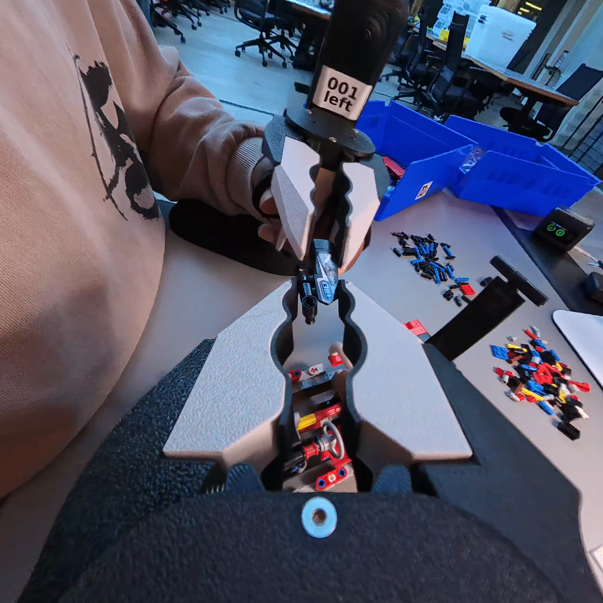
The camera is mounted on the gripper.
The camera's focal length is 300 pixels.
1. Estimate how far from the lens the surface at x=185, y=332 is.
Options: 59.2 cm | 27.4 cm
27.4 cm
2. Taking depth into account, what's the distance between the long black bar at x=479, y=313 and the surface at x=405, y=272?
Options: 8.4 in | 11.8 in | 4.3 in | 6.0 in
8.4 in
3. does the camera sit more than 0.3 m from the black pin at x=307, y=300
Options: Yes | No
No
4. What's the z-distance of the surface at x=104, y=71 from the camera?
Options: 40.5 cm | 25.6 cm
25.6 cm
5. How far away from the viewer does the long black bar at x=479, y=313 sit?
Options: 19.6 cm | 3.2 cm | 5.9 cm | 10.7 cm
19.6 cm
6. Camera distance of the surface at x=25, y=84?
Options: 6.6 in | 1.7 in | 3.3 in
6.6 in
